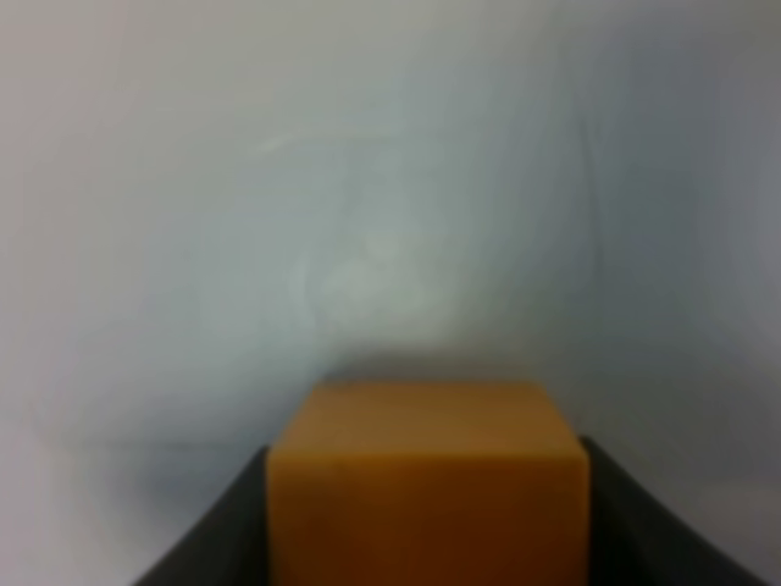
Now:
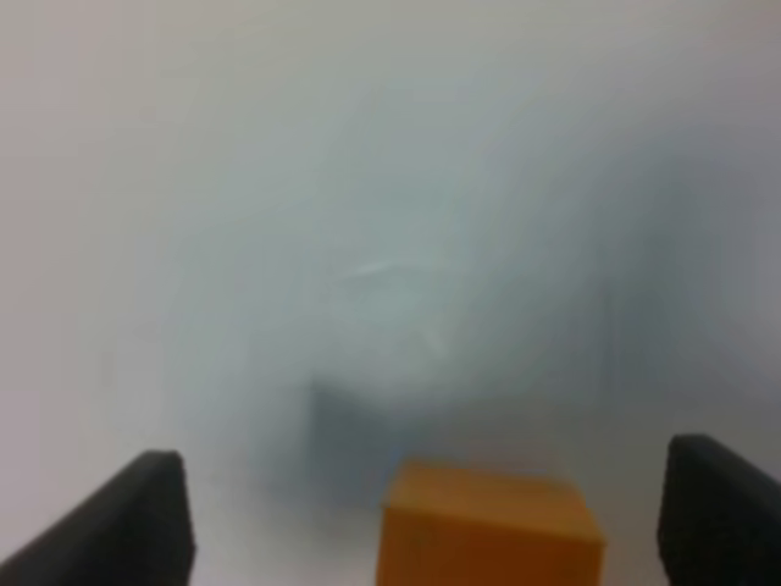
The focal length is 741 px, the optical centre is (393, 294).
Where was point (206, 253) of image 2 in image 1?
[51, 159]
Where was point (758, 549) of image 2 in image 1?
on the gripper
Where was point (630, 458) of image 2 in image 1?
[639, 343]
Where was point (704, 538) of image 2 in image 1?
on the gripper
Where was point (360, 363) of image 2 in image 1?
[275, 273]
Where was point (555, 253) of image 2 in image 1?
[509, 85]
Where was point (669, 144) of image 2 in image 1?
out of view
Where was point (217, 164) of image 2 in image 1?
[39, 34]
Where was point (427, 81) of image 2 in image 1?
out of view
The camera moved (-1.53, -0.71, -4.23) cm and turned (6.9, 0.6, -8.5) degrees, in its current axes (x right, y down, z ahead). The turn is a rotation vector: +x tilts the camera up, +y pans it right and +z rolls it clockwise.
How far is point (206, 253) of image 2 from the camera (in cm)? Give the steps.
Match in image 1: (51, 159)
Lens distortion: small
Corrected for the turn = (51, 159) rotated by (-6.9, -0.6, 8.5) degrees = (65, 200)
Parallax in x = 65 - 206 = -141 px
Pixels from centre = 65 - 393 = -328 px
Depth = (focal length * move right - pixels from centre * move ahead) / parallax = (741 * (-1.53) - (-328) * (-4.23)) / (-141) = (-1133.73 - 1387.44) / (-141) = -2521.17 / (-141) = 17.9 cm
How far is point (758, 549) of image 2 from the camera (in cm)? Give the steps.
Match in image 1: it moves with the camera, so can't triangulate
Depth by eye ~ 9.1 cm
